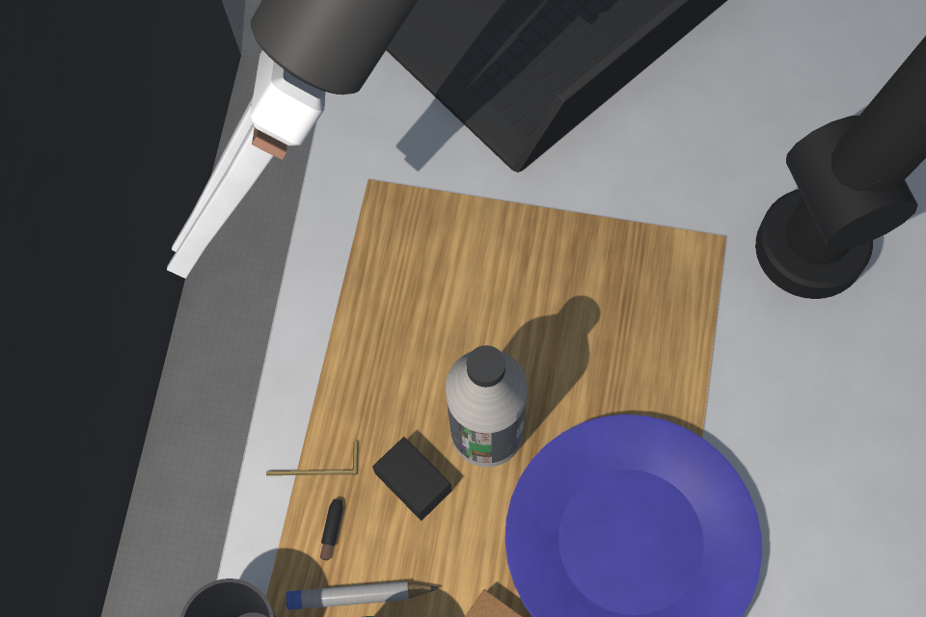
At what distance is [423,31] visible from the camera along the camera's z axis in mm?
1236

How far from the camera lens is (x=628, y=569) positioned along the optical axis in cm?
103.4

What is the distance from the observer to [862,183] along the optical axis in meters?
0.962

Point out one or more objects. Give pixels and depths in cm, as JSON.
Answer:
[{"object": "plate", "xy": [632, 525], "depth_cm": 104.7}, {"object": "marker", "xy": [355, 595], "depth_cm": 101.9}]

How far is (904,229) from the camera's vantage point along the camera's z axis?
115.3 cm

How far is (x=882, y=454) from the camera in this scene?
1.072m

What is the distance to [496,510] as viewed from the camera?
1059mm

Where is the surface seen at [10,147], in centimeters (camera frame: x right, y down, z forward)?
(-49.4, -17.5, 127.9)

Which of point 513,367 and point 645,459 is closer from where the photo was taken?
point 513,367

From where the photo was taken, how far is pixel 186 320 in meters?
1.917

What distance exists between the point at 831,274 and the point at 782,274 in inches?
1.77

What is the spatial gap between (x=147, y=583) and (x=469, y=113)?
964 mm

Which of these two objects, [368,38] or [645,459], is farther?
[645,459]

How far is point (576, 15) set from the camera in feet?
4.059

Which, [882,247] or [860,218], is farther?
[882,247]

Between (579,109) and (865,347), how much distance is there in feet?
1.158

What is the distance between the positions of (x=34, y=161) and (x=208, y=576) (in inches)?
28.38

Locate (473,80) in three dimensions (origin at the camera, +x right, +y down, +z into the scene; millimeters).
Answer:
(10, -236, 1211)
